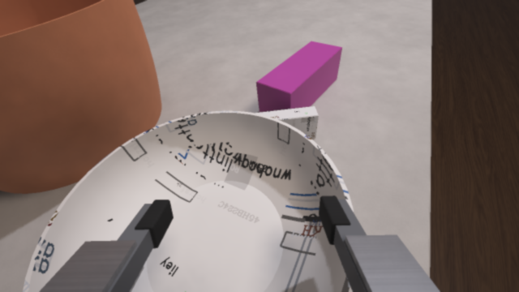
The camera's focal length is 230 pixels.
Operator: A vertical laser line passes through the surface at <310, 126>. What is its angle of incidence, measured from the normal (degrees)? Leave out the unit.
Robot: 90
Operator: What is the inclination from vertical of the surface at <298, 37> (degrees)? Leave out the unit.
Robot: 90
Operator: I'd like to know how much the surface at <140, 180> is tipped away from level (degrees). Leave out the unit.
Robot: 49
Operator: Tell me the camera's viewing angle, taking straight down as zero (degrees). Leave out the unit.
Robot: 44
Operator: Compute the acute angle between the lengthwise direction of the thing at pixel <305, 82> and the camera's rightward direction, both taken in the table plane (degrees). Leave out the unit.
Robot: 52
